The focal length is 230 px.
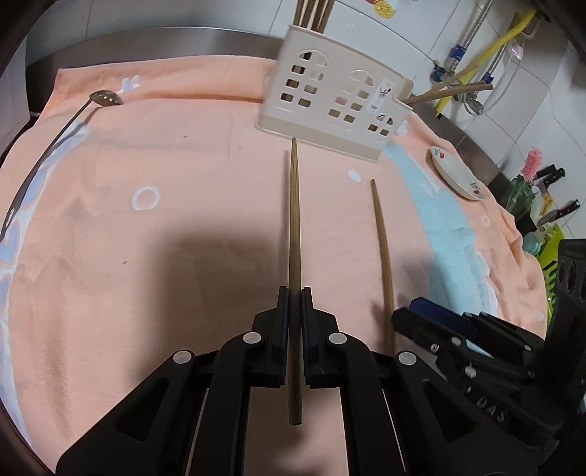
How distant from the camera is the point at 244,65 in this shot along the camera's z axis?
26.1 cm

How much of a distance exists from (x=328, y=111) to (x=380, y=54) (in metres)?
0.251

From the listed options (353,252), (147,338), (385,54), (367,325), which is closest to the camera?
(147,338)

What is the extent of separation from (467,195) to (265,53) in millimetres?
486

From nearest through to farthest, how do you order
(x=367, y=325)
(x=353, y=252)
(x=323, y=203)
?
(x=367, y=325), (x=353, y=252), (x=323, y=203)

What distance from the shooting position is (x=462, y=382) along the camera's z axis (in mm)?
69

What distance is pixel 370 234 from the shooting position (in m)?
0.216

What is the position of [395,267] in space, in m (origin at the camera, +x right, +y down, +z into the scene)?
(0.096, 0.030, 0.201)

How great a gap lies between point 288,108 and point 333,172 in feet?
0.318

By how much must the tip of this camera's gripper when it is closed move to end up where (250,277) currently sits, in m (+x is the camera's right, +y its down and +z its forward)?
(-0.030, -0.007, 0.016)

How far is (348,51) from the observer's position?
7.00 inches

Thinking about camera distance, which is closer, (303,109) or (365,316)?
(365,316)

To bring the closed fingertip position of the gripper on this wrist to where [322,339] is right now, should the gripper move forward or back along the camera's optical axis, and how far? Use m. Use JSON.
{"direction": "back", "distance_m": 0.051}

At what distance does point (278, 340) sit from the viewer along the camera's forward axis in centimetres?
7.9

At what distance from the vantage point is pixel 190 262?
13.7 cm

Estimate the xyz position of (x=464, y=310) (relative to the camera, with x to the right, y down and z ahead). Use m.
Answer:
(0.204, 0.089, 0.205)

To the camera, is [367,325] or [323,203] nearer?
[367,325]

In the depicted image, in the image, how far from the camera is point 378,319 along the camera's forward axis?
0.160m

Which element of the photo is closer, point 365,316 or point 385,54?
point 365,316

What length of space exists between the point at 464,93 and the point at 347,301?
1.004ft

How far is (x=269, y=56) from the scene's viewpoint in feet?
0.891

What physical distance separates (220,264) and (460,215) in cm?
42.1

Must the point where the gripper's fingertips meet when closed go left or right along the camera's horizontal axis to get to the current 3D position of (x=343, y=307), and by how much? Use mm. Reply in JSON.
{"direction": "right", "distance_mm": 35}

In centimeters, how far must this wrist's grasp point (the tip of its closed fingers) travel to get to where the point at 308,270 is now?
3.8

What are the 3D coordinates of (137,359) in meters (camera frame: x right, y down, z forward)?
(-0.088, 0.069, 0.089)

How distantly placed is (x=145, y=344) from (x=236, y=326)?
58 mm

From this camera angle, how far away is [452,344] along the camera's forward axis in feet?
0.298
